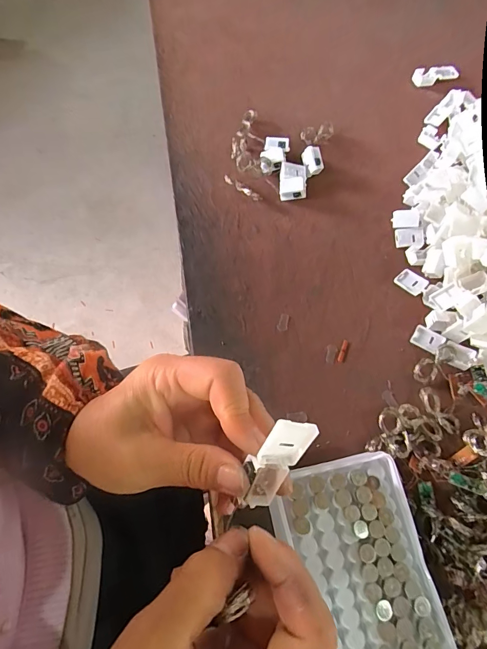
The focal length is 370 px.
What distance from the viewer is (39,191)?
1.324 m

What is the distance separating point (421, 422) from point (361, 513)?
0.329 ft

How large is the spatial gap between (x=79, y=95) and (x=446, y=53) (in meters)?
1.392

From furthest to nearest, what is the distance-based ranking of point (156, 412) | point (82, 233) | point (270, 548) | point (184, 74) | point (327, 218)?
point (82, 233)
point (184, 74)
point (327, 218)
point (156, 412)
point (270, 548)

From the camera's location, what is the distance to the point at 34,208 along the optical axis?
51.33 inches

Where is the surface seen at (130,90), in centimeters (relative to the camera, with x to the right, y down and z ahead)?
(-43.4, -89.7, 143.6)

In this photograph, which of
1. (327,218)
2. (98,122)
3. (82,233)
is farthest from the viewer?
(98,122)

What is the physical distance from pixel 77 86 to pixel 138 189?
20.88 inches

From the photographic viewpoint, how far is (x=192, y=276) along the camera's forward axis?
14.38 inches

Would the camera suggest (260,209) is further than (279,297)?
Yes

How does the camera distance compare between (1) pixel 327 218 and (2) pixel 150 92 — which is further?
(2) pixel 150 92

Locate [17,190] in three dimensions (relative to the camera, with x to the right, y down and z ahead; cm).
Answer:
(-79.3, -46.9, 131.5)

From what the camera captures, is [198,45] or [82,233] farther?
[82,233]

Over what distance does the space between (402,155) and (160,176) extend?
1.041 m

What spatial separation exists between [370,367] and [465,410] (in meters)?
0.088

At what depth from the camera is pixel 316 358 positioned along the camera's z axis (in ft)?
1.128

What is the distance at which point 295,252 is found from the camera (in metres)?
0.388

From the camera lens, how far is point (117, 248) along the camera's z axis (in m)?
1.179

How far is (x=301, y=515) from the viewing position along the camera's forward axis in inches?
10.40

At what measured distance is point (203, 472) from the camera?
0.180 metres

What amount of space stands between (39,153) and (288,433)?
1.507 meters

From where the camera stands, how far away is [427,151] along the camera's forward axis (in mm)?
434

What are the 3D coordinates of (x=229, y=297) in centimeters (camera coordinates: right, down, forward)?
(-1.3, -2.6, 35.7)
